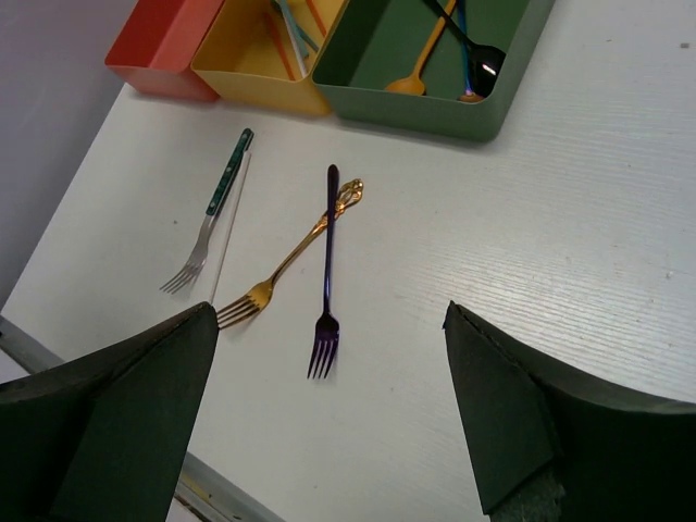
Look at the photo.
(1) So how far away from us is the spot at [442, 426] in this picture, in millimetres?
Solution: 325 millimetres.
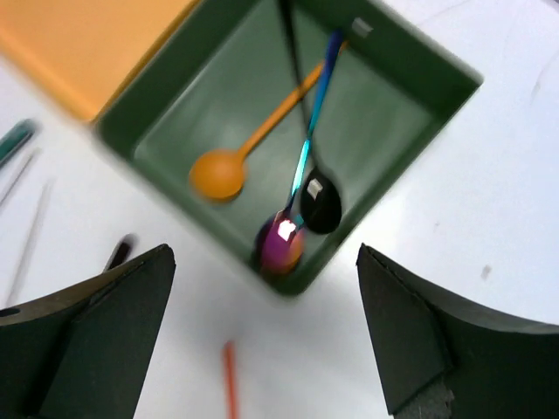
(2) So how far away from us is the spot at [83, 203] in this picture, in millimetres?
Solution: 291 millimetres.
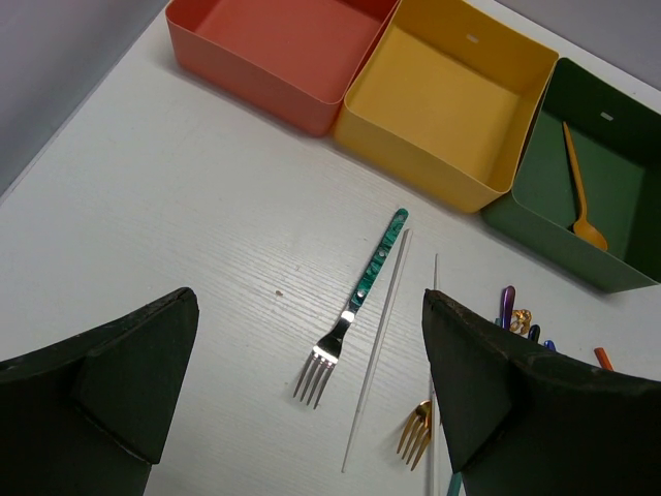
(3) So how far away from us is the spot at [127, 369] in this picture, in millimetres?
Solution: 97 millimetres.
